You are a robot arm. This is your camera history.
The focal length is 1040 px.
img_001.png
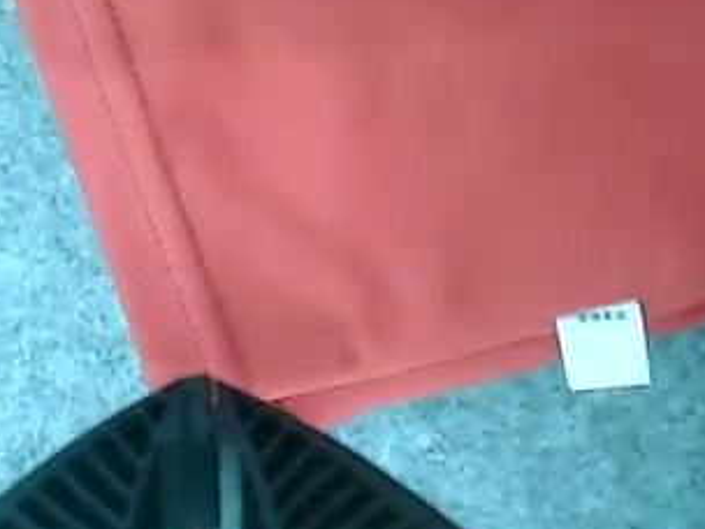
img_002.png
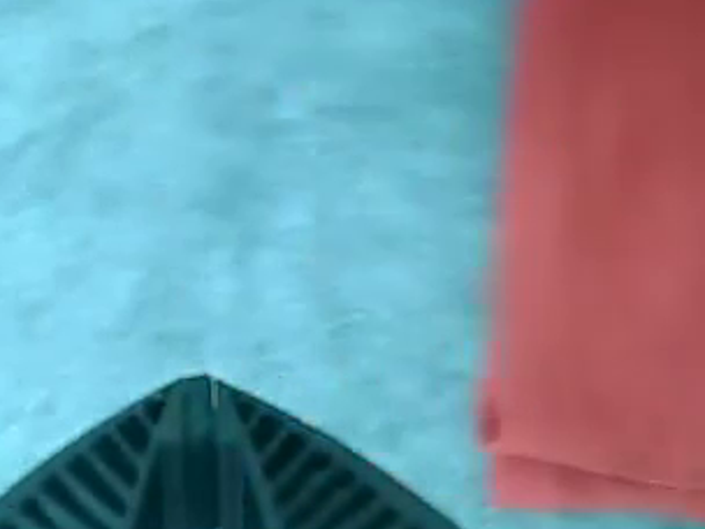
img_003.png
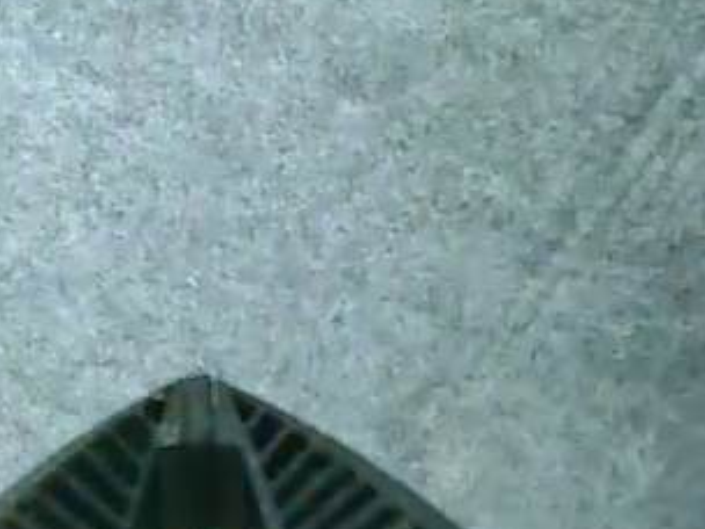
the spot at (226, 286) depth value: 10.4in
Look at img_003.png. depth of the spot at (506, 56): 10.2in
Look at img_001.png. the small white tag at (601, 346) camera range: 7.8in
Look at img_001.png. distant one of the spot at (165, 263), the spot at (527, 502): The spot at (527, 502)
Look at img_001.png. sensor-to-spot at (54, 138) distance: 7.5in
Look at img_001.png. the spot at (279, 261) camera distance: 7.6in
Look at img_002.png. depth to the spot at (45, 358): 10.0in
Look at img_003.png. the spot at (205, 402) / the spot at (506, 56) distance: 6.2in
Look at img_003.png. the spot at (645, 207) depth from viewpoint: 10.0in
